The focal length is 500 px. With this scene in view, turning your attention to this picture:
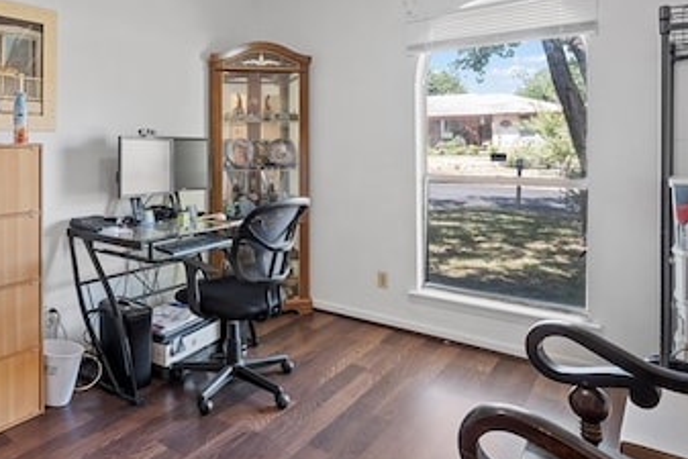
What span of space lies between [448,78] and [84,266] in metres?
2.56

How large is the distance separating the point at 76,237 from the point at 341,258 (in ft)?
6.22

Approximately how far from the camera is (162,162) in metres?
2.96

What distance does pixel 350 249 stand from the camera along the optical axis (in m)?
3.78

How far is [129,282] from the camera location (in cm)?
308

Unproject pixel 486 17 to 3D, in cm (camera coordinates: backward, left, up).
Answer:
(-309, -82, 128)

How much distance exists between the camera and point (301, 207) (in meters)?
2.46

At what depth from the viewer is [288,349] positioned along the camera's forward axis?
10.5 feet

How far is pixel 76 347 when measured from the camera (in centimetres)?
242

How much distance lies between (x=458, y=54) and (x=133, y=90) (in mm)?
2094

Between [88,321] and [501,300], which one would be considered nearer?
[88,321]

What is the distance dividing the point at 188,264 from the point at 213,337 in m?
0.69

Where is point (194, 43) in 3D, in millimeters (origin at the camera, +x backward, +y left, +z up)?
(-3333, 1066, 1329)

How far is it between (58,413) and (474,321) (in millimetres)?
2411

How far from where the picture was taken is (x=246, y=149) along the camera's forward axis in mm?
3758

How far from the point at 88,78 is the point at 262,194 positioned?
5.22ft

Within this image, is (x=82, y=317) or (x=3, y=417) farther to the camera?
(x=82, y=317)

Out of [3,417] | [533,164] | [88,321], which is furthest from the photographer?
[533,164]

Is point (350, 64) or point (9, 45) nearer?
point (9, 45)

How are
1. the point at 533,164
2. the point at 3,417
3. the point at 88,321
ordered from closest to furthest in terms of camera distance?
1. the point at 3,417
2. the point at 88,321
3. the point at 533,164

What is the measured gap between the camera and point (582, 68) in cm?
305

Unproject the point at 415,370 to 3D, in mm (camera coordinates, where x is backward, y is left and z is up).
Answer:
(-3079, -342, -743)

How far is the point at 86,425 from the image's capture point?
223 centimetres
